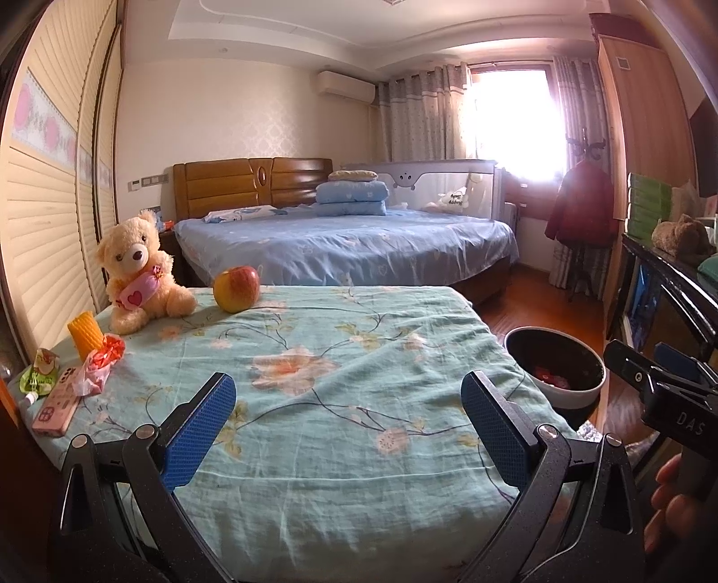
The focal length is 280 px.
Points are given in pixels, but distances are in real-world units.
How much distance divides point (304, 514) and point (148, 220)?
53.5cm

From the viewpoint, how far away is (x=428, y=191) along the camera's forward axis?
2.226 m

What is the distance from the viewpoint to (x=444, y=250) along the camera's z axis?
3.461 ft

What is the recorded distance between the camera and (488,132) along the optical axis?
2.270 meters

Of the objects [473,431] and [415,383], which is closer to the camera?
[473,431]

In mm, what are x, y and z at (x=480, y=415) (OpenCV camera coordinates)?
(51, 46, 90)

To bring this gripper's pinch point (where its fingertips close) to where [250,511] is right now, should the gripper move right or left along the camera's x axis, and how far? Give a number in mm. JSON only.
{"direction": "left", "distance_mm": 71}

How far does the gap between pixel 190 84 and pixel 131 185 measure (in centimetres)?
114.7

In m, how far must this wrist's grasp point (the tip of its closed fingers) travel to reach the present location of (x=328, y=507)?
0.125

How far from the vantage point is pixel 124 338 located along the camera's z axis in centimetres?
37.6

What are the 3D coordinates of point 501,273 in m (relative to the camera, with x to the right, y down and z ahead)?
(1.031, -0.142, 1.634)

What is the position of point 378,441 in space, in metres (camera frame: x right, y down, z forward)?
(0.030, 0.130, 0.223)

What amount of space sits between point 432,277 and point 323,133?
8.719 feet

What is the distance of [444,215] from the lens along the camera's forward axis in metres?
1.952

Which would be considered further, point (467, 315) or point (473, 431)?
point (467, 315)

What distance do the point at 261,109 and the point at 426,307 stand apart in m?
2.884

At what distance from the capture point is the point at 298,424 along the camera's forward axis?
24.5cm

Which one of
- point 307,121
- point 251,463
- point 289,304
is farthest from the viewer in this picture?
point 307,121

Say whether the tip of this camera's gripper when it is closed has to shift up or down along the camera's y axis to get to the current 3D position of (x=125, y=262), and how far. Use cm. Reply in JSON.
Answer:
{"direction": "up", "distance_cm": 9.2}

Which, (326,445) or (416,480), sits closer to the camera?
(416,480)

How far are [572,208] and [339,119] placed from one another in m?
2.747

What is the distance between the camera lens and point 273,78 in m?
2.280

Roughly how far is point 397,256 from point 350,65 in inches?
115.77

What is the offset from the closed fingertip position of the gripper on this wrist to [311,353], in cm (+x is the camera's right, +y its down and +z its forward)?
(-4.6, 4.3, 23.7)

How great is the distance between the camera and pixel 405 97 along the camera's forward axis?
2.720m

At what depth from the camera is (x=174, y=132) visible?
1870 mm

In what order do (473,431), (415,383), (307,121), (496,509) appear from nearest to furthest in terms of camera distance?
(496,509), (473,431), (415,383), (307,121)
